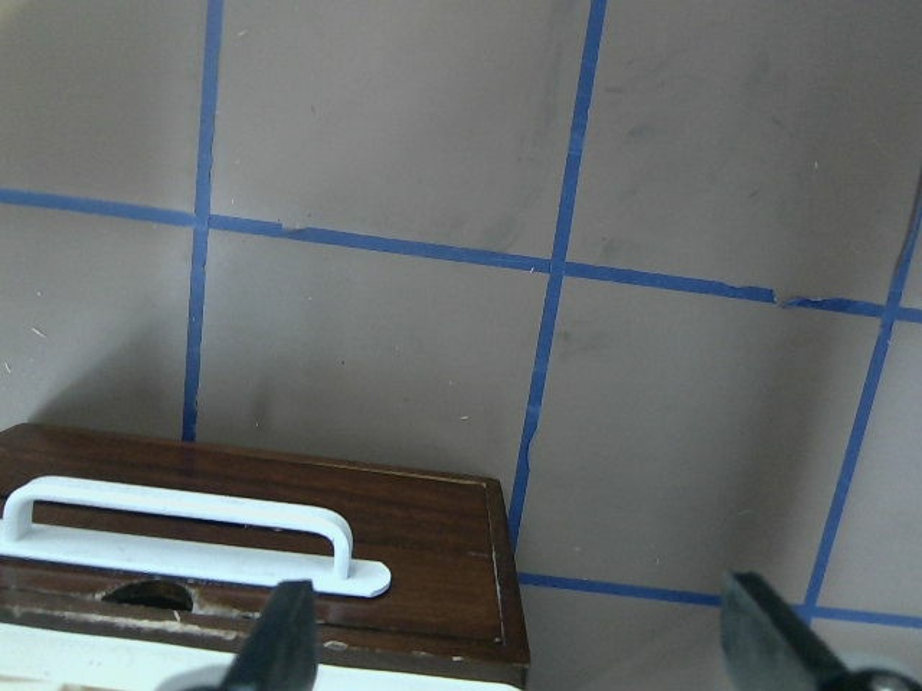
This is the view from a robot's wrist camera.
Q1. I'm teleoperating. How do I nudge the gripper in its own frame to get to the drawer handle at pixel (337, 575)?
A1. left by 2.9 in, down by 2.7 in, forward by 6.2 in

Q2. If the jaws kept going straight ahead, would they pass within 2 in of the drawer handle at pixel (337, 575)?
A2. no

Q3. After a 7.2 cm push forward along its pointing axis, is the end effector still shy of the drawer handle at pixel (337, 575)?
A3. yes

